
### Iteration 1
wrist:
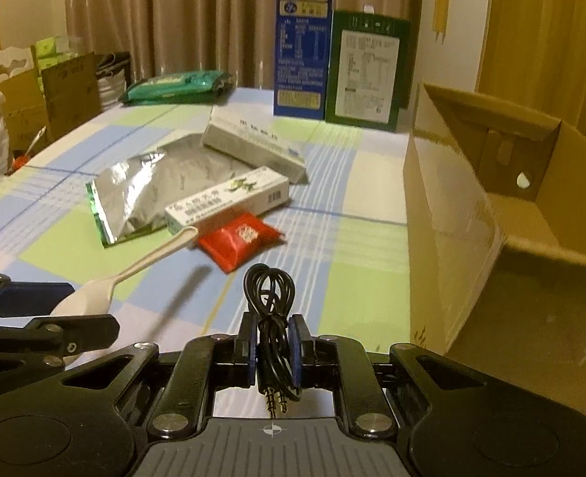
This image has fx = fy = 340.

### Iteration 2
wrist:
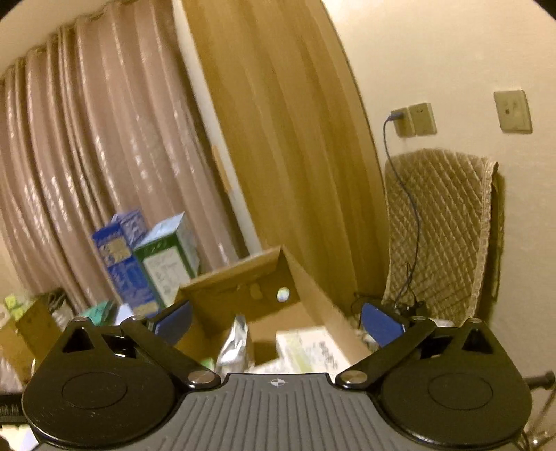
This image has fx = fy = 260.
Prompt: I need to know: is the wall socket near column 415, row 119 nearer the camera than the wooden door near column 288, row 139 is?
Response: Yes.

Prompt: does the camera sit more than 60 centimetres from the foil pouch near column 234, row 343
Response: No.

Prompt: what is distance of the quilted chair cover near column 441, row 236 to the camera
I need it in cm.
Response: 58.4 centimetres.

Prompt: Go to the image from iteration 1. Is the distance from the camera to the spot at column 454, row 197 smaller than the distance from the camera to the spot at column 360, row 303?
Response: Yes.

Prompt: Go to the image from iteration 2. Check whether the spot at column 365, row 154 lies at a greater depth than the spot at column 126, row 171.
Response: No.

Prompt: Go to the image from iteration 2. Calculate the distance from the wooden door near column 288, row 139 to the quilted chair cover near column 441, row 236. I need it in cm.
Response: 52.2 centimetres.

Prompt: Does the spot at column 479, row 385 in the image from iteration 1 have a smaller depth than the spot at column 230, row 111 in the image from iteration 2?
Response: Yes.

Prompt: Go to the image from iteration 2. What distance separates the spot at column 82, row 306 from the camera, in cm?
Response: 134.4 centimetres.

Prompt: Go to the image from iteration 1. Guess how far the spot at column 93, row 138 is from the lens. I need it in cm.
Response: 48.9 centimetres.

